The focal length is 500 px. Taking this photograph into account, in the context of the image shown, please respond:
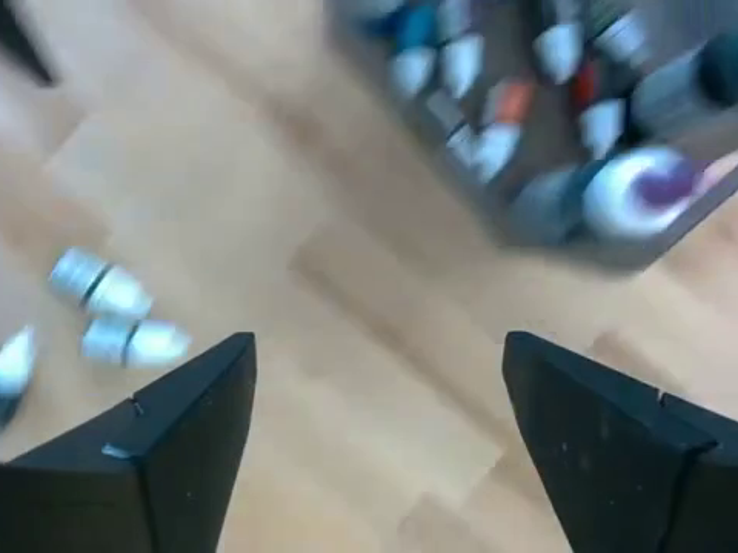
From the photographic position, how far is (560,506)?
89 mm

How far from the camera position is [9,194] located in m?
0.245

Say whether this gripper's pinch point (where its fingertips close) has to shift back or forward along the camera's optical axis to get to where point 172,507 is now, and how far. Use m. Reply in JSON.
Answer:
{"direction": "back", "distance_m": 0.045}

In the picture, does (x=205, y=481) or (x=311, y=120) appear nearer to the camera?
(x=205, y=481)

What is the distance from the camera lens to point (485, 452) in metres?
0.272

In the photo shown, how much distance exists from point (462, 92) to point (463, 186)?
0.049 meters

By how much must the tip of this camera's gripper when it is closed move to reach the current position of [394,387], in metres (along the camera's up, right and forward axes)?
(-0.040, 0.008, 0.157)

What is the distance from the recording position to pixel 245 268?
0.845 ft

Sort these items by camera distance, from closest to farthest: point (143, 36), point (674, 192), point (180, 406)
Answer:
point (180, 406), point (674, 192), point (143, 36)

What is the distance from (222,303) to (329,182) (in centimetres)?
8.4

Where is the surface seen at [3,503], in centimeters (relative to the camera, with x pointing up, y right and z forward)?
(-1.7, -2.7, 3.5)

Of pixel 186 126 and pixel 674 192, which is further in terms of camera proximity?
pixel 186 126

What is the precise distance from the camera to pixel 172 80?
252mm

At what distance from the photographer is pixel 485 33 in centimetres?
26.8

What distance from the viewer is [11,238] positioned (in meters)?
0.245

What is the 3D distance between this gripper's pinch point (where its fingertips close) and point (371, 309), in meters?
0.155

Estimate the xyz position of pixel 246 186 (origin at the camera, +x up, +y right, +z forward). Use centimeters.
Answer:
(4.7, -6.3, 25.7)

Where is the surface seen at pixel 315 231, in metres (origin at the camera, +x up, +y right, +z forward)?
(0.024, -0.028, 0.261)

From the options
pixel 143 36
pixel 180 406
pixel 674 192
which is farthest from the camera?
pixel 143 36

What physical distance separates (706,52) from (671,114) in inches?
1.06

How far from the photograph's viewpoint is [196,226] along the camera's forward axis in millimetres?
255

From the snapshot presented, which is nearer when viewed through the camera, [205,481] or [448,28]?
[205,481]

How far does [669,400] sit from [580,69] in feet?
0.795

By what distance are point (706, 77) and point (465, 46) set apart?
105 mm

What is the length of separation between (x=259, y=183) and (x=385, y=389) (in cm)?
12.6

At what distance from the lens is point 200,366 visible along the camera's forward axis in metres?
0.086

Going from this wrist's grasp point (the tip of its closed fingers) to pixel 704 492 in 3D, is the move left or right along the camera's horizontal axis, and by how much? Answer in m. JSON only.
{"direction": "right", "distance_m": 0.033}
